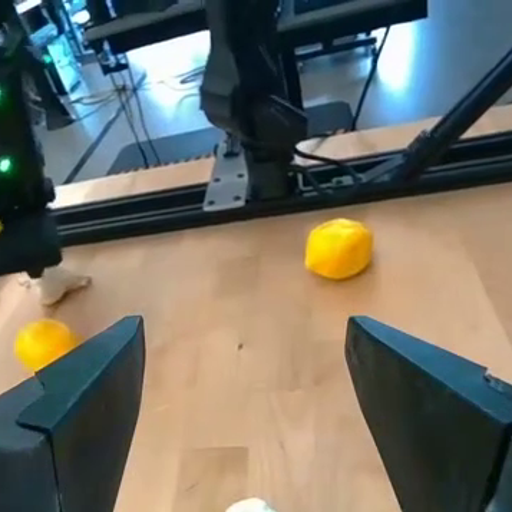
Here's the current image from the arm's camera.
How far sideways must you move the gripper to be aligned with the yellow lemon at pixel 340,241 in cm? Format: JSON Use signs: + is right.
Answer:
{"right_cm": 10.2}
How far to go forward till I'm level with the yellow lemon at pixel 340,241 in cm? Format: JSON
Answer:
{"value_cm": 28.7}
